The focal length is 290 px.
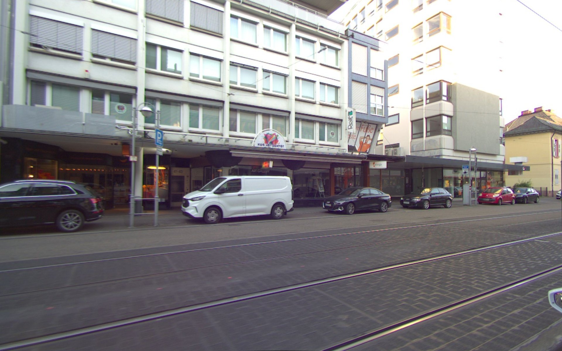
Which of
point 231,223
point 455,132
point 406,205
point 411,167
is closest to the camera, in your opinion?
point 231,223

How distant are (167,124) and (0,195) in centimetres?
779

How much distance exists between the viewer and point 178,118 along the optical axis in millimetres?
15624

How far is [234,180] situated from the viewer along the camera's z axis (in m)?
13.2

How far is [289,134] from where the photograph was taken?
741 inches

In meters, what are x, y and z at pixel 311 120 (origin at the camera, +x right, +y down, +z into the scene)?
(2.00, -3.83, 20.25)

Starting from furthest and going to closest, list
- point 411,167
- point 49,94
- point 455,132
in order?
point 411,167
point 455,132
point 49,94

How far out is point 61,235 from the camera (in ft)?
29.3

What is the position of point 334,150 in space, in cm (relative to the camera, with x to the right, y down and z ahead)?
(376, -191, 2112)

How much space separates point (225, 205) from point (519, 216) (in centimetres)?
1277

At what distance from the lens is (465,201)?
76.0 feet

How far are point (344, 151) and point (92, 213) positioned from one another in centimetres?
1595

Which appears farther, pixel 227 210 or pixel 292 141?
pixel 292 141

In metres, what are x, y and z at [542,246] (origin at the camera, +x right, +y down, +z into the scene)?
(5.96, 1.51, 6.62)

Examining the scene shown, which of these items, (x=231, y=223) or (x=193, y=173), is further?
(x=193, y=173)

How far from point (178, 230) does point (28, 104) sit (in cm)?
934

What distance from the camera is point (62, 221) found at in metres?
9.51

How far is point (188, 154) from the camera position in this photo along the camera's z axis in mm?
19178

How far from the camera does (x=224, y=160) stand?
16.0 metres

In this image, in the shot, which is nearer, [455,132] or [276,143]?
[276,143]

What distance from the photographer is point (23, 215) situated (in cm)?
891

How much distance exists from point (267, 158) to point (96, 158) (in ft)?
32.7

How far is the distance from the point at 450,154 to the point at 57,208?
30.7m
